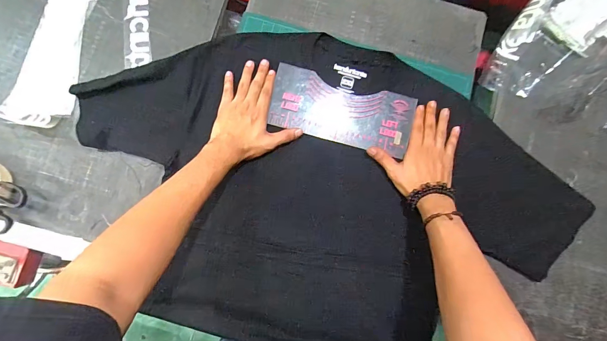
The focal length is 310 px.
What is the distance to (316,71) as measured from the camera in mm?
567

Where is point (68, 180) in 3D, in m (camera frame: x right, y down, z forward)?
(-0.402, 0.017, 0.526)

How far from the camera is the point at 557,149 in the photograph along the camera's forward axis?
583mm

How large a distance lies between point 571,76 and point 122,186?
82.7cm

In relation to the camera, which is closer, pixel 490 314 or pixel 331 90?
pixel 490 314

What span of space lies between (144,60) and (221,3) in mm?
180

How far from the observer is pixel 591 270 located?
0.56 meters

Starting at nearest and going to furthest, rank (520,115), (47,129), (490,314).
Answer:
(490,314) → (47,129) → (520,115)

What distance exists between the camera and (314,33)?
22.37 inches

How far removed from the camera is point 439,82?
568 mm

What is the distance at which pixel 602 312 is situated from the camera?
0.54 meters

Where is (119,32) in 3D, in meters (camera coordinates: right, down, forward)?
(-0.338, -0.254, 0.565)

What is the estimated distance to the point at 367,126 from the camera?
1.794 feet

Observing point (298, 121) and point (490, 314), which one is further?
point (298, 121)

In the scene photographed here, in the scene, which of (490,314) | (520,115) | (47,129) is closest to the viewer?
(490,314)

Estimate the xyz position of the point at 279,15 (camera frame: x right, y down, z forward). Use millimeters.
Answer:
(-46, -290, 577)

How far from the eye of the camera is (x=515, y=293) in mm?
528

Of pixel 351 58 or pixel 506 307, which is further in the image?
pixel 351 58

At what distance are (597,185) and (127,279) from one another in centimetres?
77.8

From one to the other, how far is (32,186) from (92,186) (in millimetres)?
93

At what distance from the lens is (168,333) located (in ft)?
4.39

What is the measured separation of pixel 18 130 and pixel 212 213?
14.32 inches

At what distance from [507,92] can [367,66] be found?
10.81 inches
